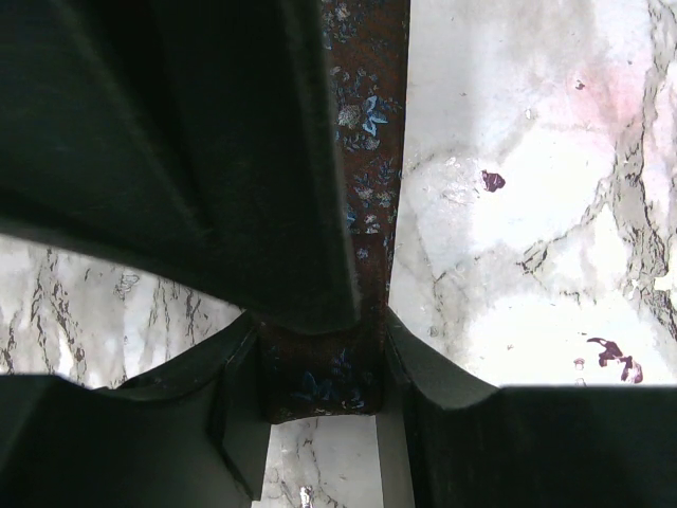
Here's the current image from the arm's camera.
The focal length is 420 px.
Check whether the distance from the camera to the spot at (316,307) exceeds 0.05 m. Yes or no?
yes
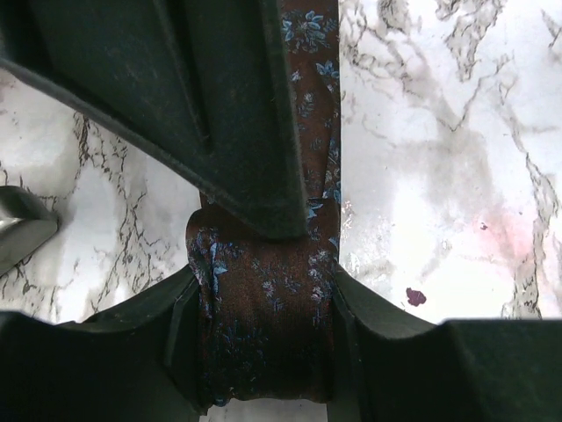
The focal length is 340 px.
Check whether the distance from the camera to the spot at (325,226) exceeds 0.2 m. Yes or no?
no
